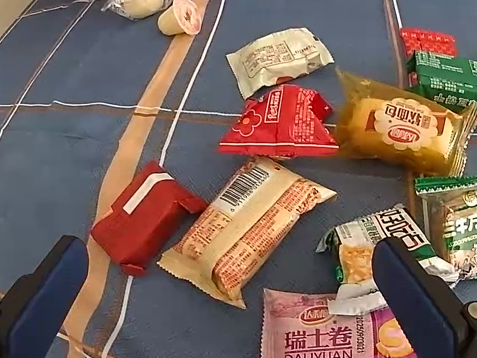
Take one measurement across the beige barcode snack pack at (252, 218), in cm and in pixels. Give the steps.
Real span ≈ 9.0 cm
Edges: (198, 287), (291, 171)
Span in pixels = √((291 − 198)² + (287 − 171)²) = 149 px
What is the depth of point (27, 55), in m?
0.43
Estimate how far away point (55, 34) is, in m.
0.45
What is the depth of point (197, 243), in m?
0.19
